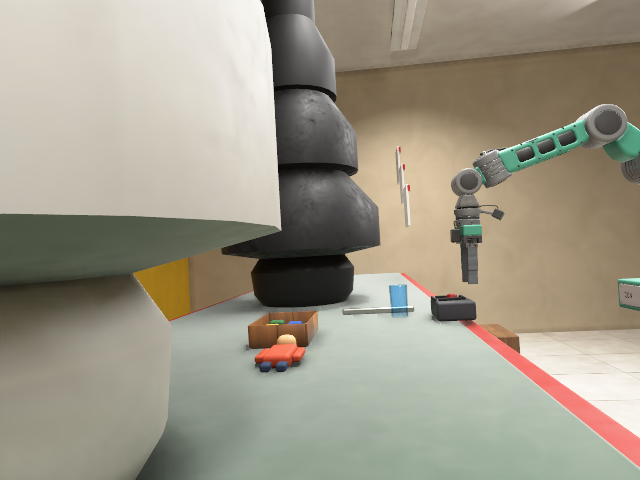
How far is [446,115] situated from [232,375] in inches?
197.83

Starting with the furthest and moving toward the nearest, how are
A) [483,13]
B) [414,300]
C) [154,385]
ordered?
[483,13]
[414,300]
[154,385]

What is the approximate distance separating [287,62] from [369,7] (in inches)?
108.00

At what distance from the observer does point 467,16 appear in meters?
4.221

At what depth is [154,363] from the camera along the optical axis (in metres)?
0.386

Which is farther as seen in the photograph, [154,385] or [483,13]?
[483,13]

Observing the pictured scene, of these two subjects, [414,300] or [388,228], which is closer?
[414,300]

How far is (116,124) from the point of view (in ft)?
0.719

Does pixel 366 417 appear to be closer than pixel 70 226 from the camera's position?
No

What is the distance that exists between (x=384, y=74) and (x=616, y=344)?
375.1cm

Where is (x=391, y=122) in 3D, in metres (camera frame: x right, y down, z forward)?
(0.841, -1.383, 5.278)

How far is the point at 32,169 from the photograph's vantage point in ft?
0.631

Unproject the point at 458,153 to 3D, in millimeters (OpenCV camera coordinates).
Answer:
(1601, -1000, 5186)

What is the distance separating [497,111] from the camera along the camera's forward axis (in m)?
5.147

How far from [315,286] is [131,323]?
1.271m

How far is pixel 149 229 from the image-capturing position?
0.841ft

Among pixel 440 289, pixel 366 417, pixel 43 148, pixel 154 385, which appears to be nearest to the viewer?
pixel 43 148

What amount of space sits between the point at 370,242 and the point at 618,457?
1.261 metres

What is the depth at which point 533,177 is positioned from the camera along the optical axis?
16.697 ft

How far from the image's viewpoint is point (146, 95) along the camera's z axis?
0.235 m

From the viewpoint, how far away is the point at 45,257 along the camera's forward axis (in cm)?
25.9

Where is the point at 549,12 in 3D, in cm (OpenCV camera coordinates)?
(216.6, -214.8, 423.4)

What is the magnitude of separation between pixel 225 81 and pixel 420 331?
87.4 centimetres
